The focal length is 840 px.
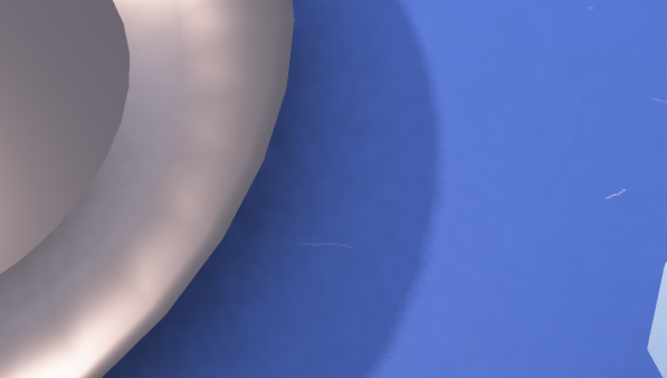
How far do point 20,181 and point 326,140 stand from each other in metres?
0.059

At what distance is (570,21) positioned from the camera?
163 millimetres

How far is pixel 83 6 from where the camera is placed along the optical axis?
0.178 metres

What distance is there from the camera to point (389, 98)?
0.161m

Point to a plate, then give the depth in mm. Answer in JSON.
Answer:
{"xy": [57, 119], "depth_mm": 165}

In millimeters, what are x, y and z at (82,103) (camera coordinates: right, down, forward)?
(-50, -17, 166)

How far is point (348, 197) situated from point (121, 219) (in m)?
0.040

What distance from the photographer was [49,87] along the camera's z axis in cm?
16.9

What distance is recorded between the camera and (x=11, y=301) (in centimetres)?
14.3

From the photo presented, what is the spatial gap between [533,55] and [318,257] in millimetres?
57

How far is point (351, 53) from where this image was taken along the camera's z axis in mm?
167

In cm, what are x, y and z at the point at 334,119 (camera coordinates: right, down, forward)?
(0.0, -1.3, 16.1)

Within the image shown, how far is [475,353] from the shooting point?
136 mm

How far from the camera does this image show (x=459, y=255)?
0.473 ft
